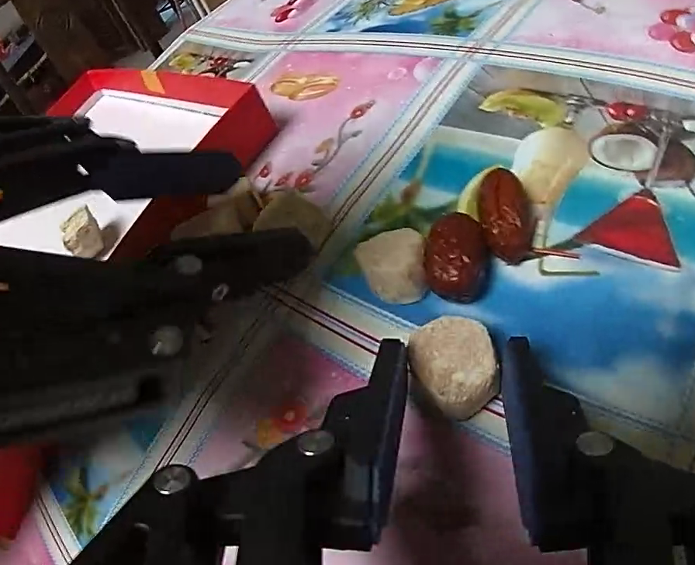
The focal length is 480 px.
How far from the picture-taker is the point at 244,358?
166mm

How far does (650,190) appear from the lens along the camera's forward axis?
0.132 m

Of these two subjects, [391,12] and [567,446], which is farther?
[391,12]

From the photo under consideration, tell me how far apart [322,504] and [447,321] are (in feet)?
0.217

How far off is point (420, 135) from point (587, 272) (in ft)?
0.311

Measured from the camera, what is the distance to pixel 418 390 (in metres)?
0.132

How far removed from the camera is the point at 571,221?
139mm

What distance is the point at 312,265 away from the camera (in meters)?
0.176

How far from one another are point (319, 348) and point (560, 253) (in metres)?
0.082

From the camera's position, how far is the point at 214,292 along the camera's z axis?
125mm

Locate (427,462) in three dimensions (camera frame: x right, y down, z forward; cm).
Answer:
(2.0, 4.8, 12.1)

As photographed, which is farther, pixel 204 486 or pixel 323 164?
pixel 323 164

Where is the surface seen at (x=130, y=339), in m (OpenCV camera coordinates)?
(-0.046, 0.013, 0.094)

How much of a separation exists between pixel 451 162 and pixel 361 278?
0.057 meters

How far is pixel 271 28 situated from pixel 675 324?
33.8cm

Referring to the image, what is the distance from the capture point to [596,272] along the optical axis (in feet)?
0.418

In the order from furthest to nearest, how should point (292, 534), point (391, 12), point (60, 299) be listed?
point (391, 12), point (60, 299), point (292, 534)

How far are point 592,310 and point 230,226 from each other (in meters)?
0.132

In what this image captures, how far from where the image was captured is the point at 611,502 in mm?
59

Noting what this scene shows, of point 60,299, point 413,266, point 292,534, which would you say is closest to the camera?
point 292,534

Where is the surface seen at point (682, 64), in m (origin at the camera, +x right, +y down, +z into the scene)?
(0.141, -0.093, 0.152)

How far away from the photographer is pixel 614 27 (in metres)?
0.182

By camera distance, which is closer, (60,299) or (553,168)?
(60,299)
